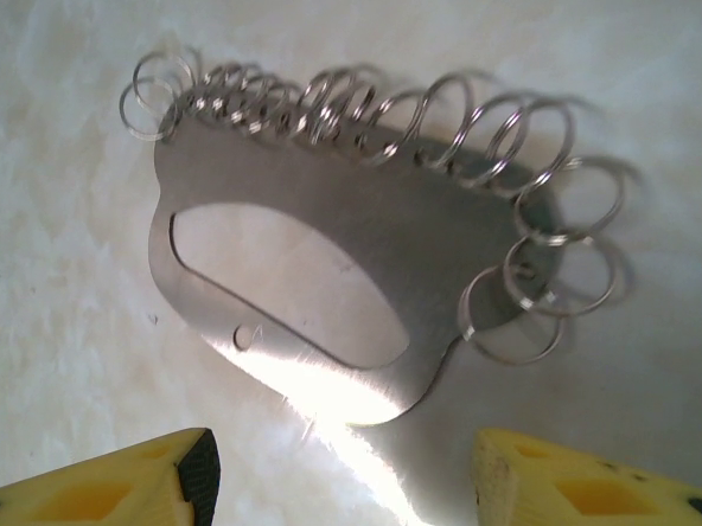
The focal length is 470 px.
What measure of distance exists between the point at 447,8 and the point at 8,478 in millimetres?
261

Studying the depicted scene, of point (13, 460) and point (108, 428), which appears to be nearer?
point (108, 428)

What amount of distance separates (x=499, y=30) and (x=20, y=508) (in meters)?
0.140

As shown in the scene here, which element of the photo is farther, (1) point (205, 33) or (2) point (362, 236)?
(1) point (205, 33)

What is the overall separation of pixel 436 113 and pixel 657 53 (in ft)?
0.165

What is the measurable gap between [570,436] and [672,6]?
0.097 m

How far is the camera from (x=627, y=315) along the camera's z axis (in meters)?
0.100

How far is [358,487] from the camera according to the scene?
123 millimetres

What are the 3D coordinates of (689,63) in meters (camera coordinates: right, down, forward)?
(0.072, -0.043, 0.101)

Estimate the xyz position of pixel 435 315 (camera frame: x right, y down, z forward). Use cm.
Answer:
(2.2, 1.4, 12.0)

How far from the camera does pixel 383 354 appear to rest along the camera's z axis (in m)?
0.125

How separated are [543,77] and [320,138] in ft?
0.212

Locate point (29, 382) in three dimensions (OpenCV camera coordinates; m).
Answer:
(-0.147, 0.055, 0.207)

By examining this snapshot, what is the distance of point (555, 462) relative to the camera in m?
0.074

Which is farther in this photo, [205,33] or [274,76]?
[205,33]

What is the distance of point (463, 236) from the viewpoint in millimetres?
119

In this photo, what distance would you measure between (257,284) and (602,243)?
0.098m

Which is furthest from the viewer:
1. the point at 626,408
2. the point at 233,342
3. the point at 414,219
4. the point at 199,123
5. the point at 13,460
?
the point at 13,460

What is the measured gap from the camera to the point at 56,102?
9.00 inches

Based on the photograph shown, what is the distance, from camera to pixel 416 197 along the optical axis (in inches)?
5.01

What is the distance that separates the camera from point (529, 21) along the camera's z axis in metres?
0.119

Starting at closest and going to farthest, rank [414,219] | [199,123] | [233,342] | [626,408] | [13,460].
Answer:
[626,408], [414,219], [233,342], [199,123], [13,460]

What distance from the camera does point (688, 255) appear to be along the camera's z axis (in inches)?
3.79
